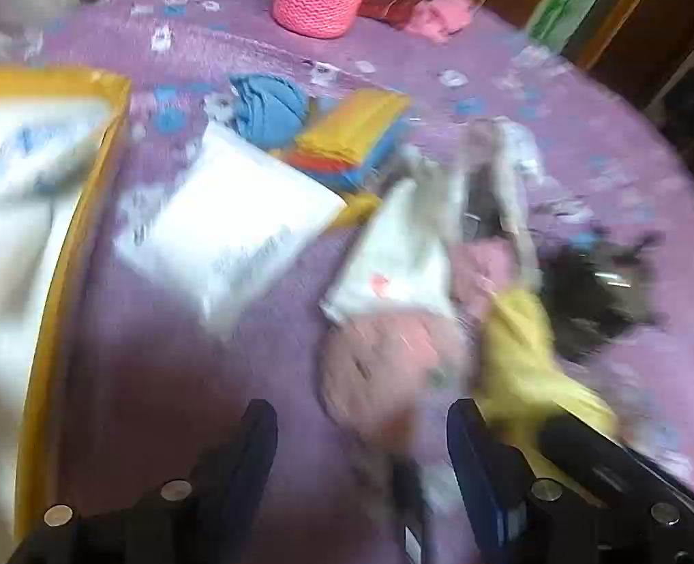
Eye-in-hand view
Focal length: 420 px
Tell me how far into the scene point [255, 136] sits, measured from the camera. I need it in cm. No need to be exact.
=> ~21 cm.
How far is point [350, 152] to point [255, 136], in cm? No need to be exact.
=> ~7 cm.
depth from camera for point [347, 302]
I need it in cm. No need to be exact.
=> ~17 cm.
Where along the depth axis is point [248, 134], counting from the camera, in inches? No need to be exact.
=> ~8 in.
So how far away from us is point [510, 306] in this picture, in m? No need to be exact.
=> ~0.17 m.
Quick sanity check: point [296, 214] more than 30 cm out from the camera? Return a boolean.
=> False
